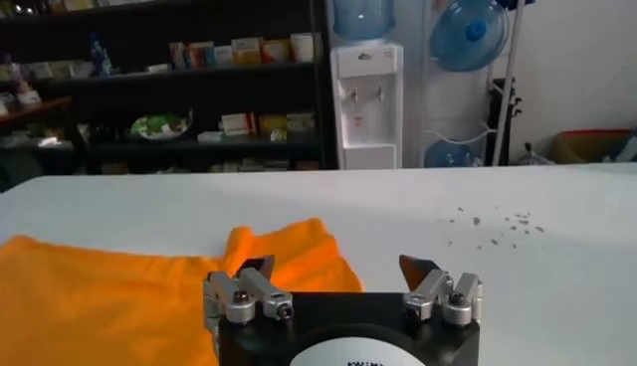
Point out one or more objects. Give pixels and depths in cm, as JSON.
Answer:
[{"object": "orange cloth", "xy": [149, 283], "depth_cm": 36.9}]

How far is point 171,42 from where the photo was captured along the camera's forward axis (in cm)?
177.5

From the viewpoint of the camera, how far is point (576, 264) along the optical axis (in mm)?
343

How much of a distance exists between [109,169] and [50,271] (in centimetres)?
207.9

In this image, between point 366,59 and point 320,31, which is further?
point 320,31

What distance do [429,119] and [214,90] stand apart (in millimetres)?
1193

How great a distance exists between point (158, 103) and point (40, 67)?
700 mm

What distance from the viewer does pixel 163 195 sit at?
56.9cm

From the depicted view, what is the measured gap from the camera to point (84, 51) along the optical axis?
1.879 meters

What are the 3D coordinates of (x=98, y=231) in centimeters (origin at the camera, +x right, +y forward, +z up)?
(-33.9, 49.3, -6.8)

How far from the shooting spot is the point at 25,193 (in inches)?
25.31

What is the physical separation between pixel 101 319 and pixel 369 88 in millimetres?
1273

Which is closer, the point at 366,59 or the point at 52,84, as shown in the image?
the point at 366,59

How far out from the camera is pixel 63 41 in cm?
187.5

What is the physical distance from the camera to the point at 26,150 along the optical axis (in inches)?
77.95

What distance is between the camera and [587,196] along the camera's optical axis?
44.6cm

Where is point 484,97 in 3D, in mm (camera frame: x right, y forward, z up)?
(819, 1658, 447)

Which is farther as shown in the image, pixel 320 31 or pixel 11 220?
pixel 320 31
